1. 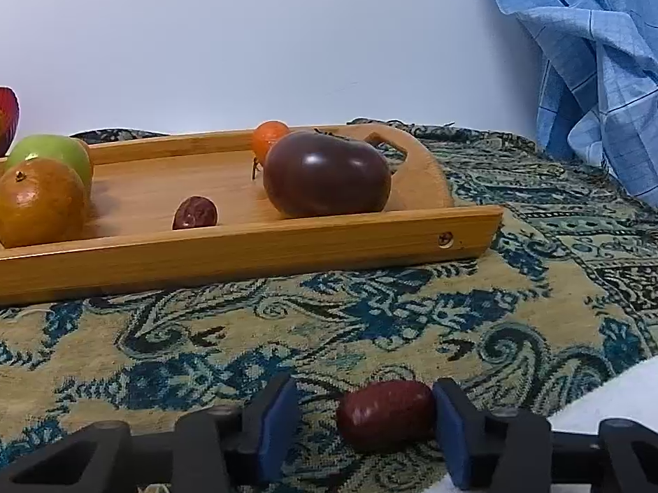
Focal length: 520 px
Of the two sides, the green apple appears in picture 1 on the left.
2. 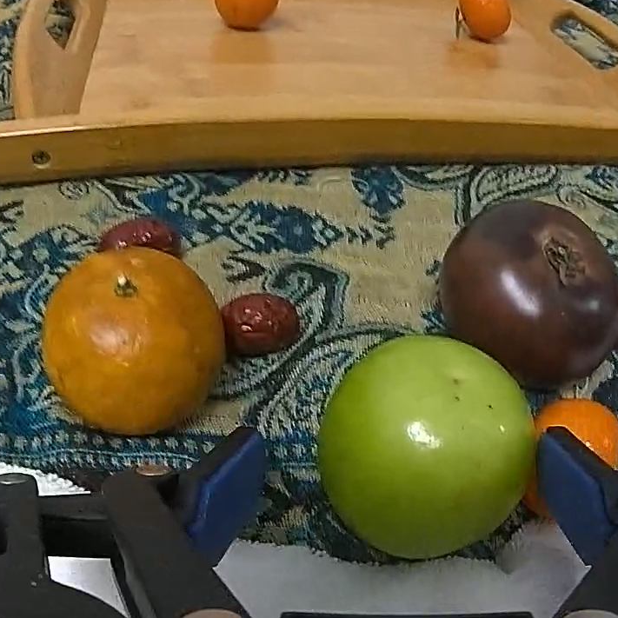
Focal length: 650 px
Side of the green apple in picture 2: right.
